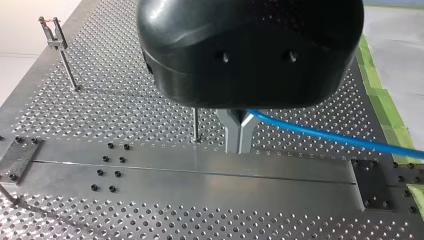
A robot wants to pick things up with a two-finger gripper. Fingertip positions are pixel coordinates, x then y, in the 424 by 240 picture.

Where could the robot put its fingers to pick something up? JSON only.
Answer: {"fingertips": [[36, 35], [68, 26]]}

